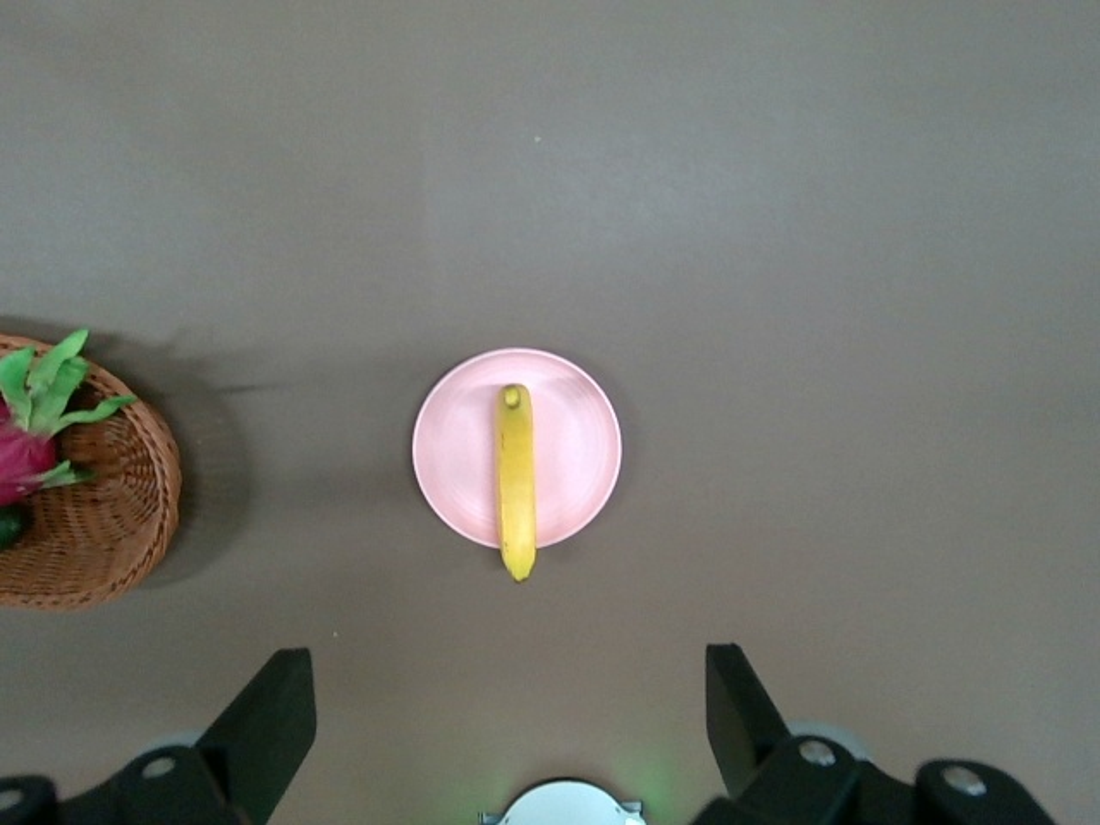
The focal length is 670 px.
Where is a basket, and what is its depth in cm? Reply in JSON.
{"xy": [100, 531], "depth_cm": 62.5}
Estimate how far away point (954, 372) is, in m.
0.665
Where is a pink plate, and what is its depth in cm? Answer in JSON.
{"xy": [578, 442], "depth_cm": 65.3}
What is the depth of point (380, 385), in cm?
63.7
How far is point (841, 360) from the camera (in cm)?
65.6
